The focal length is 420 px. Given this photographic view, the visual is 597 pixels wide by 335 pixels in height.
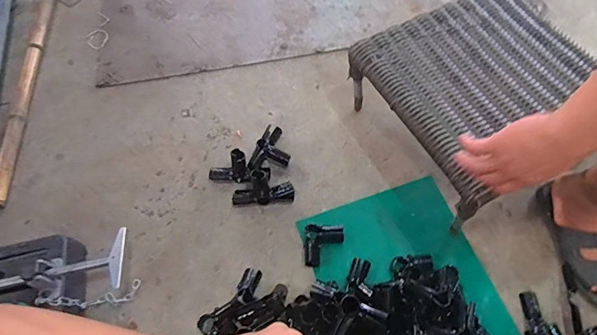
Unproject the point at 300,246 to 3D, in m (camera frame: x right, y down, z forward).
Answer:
(0.005, 0.162, 0.860)

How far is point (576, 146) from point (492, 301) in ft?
1.425

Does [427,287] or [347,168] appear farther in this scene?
[347,168]

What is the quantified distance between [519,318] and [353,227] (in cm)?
35.3

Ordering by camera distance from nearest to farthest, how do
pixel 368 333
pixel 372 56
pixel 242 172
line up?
1. pixel 368 333
2. pixel 372 56
3. pixel 242 172

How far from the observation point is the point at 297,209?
906 mm

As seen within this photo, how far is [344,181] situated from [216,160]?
0.296 m

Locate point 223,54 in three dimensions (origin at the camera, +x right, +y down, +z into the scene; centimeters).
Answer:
(-19.3, -29.4, 111.6)

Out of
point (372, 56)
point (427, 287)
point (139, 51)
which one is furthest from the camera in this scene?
point (139, 51)

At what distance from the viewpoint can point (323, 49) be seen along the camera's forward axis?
1.122 meters

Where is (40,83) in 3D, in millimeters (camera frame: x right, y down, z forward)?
(-633, -208, 1086)

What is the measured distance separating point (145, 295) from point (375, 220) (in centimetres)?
47.9

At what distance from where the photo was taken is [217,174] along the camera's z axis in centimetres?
94.2

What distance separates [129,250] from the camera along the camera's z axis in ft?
2.883

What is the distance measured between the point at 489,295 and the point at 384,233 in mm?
228

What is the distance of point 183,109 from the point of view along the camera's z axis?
3.425ft

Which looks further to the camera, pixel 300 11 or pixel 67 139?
pixel 300 11

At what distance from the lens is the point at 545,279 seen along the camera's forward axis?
790 millimetres

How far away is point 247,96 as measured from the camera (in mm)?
1066

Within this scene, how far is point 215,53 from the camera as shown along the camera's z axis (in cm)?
111.4

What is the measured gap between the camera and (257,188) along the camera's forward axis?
0.905 metres

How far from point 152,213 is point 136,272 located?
127 mm

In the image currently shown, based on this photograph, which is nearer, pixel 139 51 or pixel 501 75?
pixel 501 75
